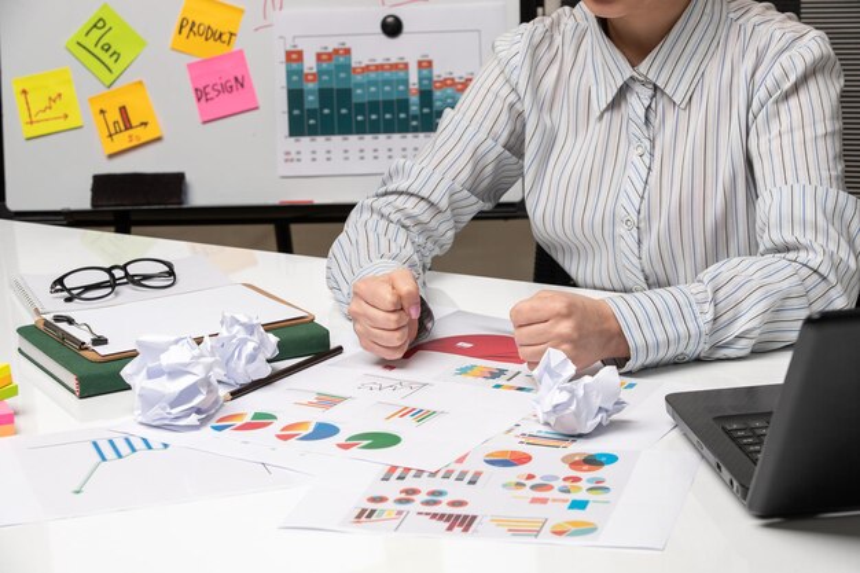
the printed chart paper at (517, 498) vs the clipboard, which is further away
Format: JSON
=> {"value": "clipboard"}
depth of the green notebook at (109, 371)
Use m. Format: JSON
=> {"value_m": 1.56}
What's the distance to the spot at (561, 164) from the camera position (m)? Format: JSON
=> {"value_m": 1.99}
